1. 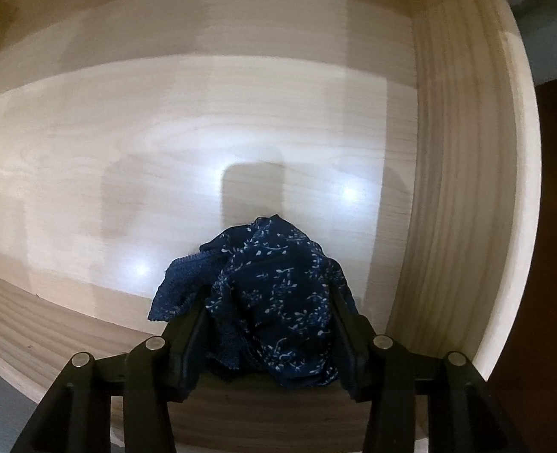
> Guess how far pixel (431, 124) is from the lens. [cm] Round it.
10
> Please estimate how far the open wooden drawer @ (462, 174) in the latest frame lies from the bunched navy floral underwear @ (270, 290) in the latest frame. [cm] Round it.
9
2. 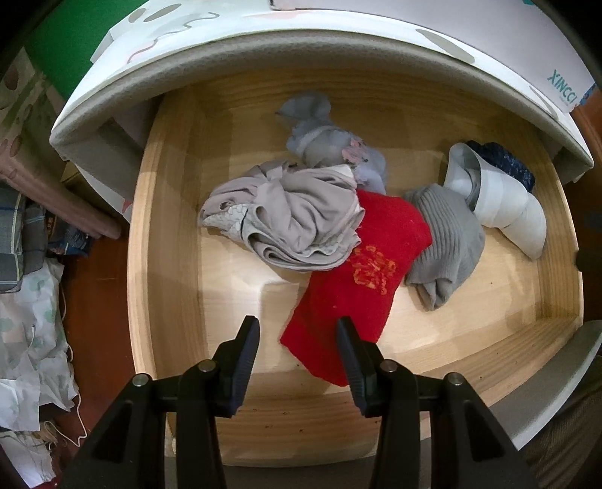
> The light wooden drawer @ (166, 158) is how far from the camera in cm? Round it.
12
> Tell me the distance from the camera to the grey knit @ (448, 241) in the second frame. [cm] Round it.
15
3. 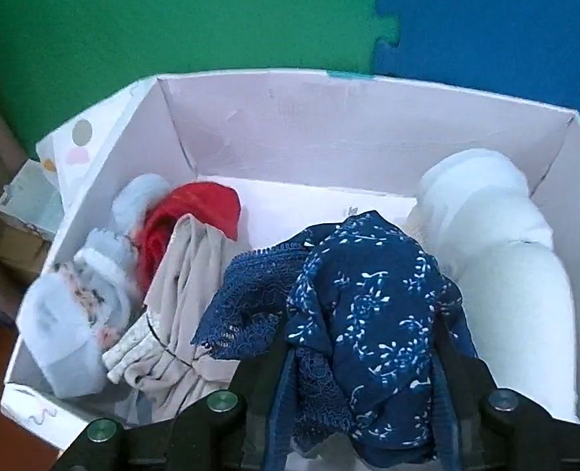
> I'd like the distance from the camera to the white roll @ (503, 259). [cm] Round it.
15
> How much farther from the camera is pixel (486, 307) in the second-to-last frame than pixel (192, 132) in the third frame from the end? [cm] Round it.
6
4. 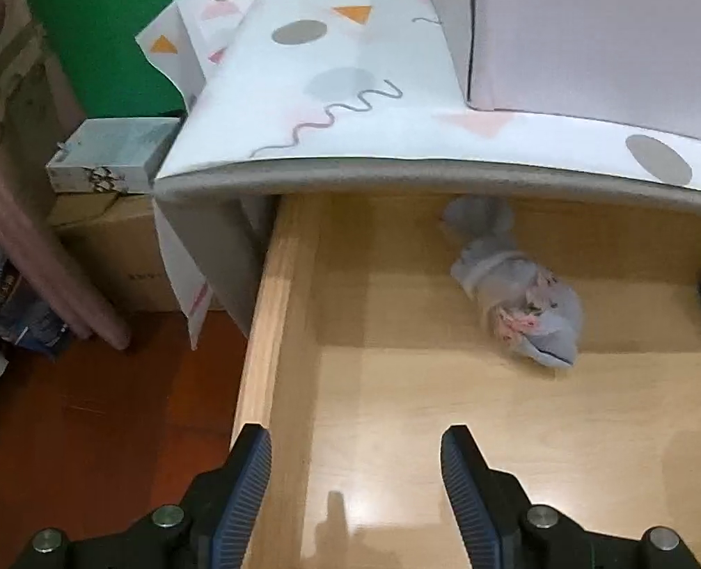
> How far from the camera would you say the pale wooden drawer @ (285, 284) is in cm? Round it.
20
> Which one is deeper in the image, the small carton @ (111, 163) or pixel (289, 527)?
small carton @ (111, 163)
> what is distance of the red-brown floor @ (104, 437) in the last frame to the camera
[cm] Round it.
56
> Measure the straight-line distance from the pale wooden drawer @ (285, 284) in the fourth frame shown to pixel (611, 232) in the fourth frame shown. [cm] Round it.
25
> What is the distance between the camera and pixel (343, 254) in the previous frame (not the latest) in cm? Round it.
10
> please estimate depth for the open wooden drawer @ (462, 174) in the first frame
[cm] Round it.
9
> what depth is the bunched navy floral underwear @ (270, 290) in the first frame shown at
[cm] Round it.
9
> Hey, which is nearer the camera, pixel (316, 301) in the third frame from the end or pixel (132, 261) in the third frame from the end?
pixel (132, 261) in the third frame from the end
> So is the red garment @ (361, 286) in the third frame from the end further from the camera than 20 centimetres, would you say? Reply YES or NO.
NO
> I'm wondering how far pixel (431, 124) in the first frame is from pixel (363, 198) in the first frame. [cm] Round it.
5
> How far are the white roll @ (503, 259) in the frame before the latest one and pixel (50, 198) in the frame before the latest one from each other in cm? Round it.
72
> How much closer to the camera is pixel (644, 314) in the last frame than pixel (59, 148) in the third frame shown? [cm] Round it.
20
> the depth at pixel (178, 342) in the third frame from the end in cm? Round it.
12
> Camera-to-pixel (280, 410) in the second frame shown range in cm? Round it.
14
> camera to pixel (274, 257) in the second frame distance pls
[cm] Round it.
12
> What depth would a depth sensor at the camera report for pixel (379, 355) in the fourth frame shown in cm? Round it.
25
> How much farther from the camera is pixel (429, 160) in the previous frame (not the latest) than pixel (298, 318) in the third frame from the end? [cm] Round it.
12
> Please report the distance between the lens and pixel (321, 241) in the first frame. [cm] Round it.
11
